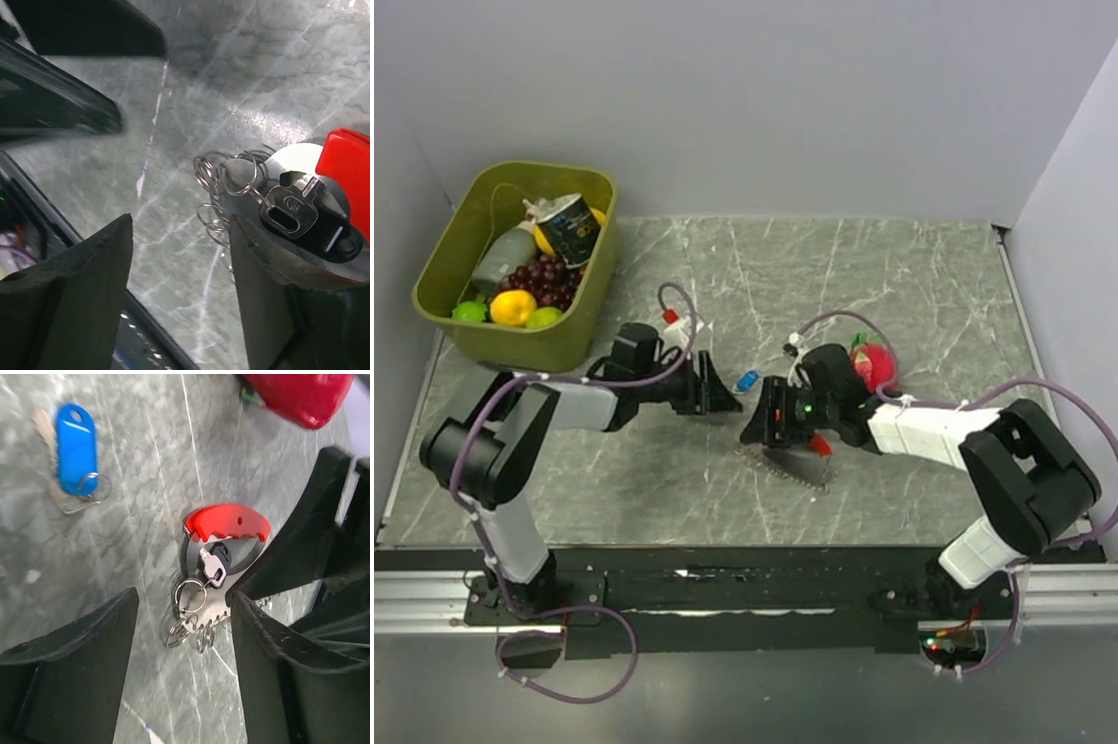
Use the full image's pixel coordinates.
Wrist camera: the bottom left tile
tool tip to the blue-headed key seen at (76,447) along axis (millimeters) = 63
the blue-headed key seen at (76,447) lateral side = left
